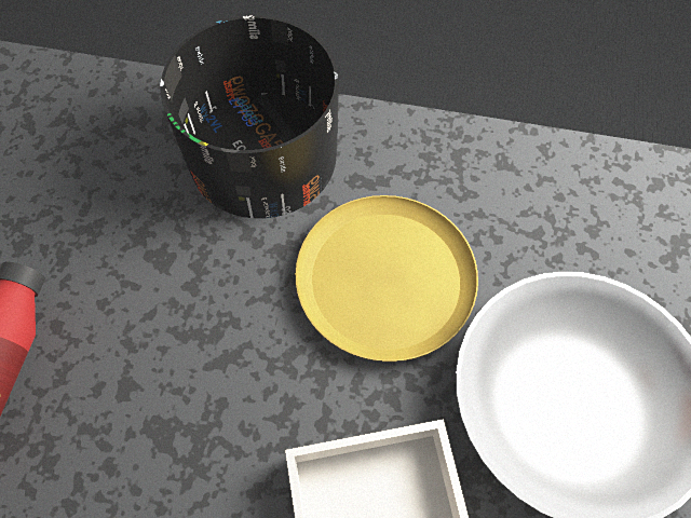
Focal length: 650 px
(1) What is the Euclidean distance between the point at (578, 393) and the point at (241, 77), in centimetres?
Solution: 35.7
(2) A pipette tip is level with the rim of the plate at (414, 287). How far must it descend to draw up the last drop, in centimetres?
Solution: 1.0
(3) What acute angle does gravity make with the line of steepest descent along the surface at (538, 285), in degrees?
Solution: 29
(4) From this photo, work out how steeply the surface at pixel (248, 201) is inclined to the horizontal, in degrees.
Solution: 88
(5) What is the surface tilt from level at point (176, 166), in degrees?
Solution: 0
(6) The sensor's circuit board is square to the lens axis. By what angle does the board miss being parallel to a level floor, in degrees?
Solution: 26
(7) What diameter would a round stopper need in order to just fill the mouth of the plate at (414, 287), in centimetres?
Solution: 13.2
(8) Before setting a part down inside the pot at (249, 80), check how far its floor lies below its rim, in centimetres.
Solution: 8.2
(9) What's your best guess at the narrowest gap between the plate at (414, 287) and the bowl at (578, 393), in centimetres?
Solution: 1.6
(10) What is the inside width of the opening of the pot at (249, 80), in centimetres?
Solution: 12.0
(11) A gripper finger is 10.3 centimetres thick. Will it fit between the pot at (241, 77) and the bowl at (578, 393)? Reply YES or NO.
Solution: YES.
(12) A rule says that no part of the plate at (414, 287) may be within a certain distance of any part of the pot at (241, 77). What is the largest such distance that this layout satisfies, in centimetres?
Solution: 2.2
